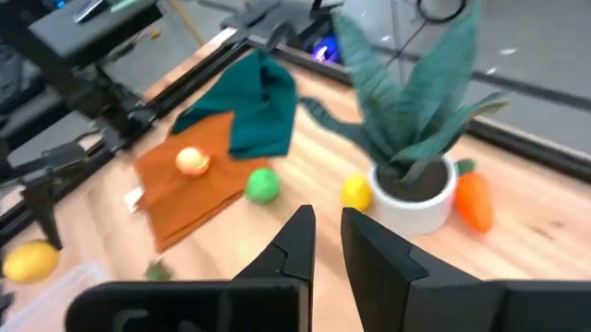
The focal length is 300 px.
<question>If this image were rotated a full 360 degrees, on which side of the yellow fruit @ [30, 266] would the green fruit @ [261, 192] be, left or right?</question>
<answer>Right</answer>
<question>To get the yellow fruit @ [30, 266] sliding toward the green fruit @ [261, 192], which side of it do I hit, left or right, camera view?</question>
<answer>Left</answer>
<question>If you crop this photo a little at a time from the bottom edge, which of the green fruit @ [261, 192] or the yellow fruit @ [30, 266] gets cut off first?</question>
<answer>The yellow fruit</answer>
